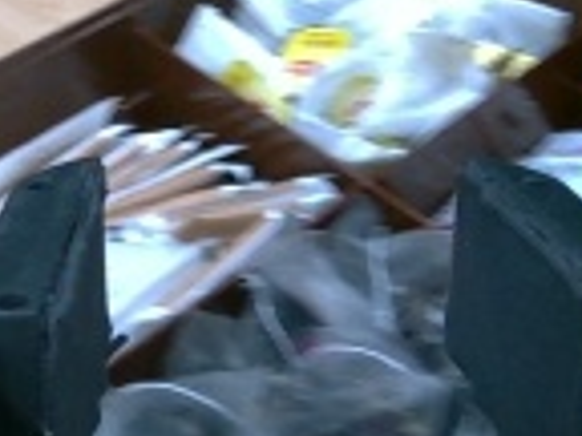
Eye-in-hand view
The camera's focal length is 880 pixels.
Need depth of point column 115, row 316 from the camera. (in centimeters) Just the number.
23.6
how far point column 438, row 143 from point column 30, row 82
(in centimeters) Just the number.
14.4
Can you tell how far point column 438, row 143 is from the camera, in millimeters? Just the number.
288
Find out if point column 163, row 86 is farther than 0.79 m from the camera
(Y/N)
N
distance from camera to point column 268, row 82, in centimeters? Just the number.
31.7
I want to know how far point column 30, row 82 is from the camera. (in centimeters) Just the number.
30.7
